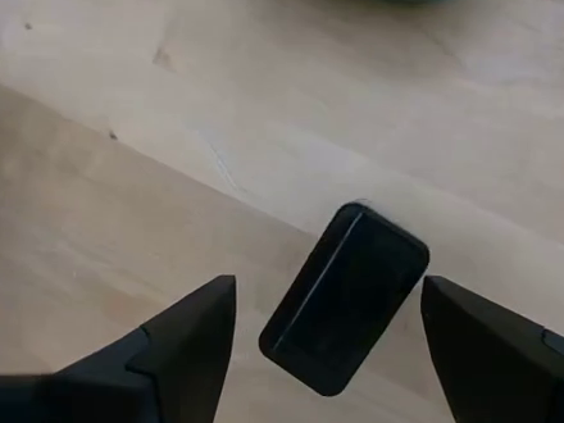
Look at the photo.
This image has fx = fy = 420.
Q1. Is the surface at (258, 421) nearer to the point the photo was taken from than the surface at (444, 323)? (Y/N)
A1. N.

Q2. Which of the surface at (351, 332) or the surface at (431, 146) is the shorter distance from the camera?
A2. The surface at (351, 332).

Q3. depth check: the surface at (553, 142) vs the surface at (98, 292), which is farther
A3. The surface at (98, 292).

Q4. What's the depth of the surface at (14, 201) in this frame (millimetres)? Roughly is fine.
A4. Roughly 248 millimeters.

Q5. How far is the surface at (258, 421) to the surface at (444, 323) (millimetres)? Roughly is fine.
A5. Roughly 160 millimeters.

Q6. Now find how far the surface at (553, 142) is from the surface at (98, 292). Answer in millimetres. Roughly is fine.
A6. Roughly 244 millimeters.

